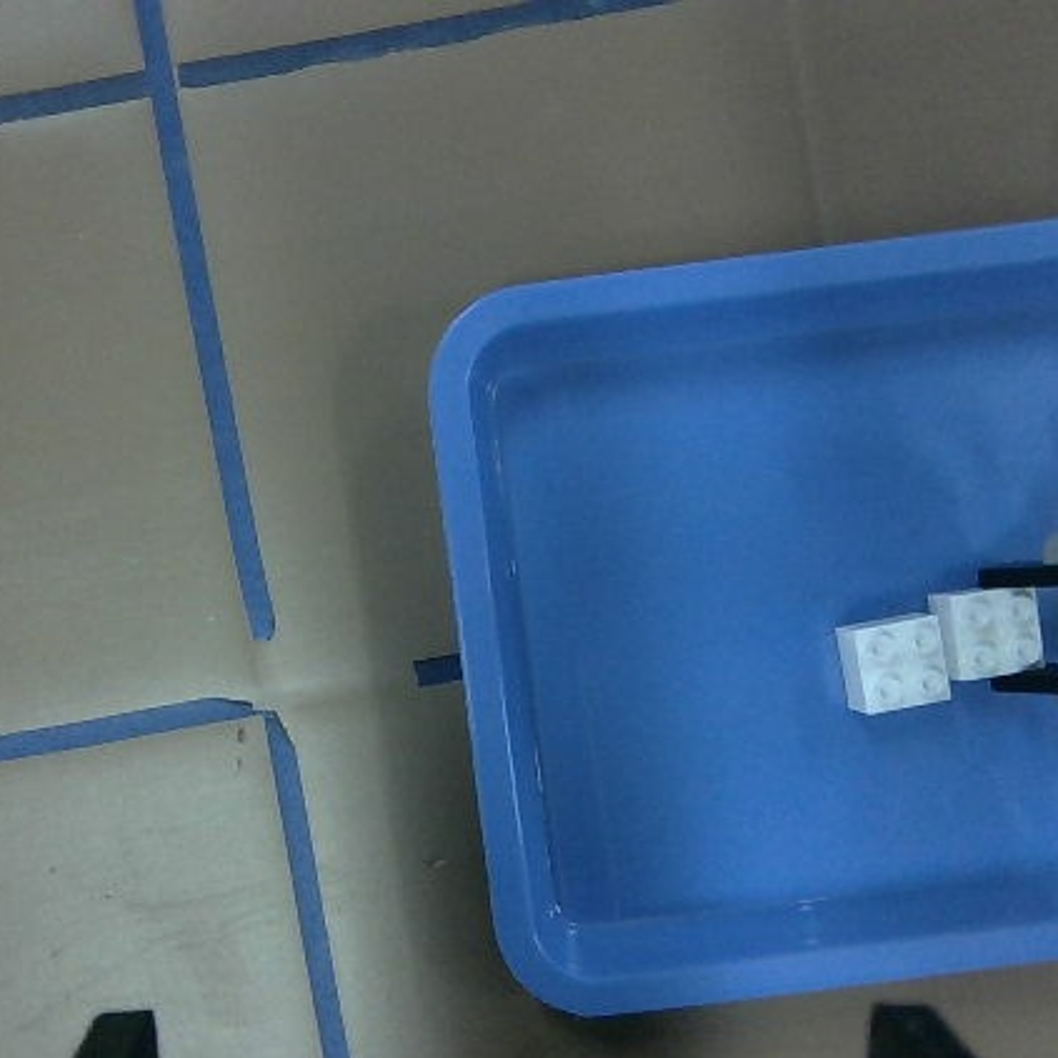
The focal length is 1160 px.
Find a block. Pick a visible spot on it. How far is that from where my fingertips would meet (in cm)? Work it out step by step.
Where the fingertips would meet: pixel (518, 1019), depth ≈ 16.0 cm
Block: pixel (891, 661), depth ≈ 42.7 cm
Forward = object depth - fingertip depth = 42.7 - 16.0 = 26.7 cm
Right of the fingertips ≈ 15.7 cm
Down from the fingertips ≈ -3.5 cm
Straight-line distance = sqrt(forward^2 + right^2 + down^2) = sqrt(26.7^2 + 15.7^2 + (-3.5)^2) = 31.2 cm
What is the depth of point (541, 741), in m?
0.450
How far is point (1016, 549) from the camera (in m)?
0.446
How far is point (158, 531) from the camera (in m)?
0.447
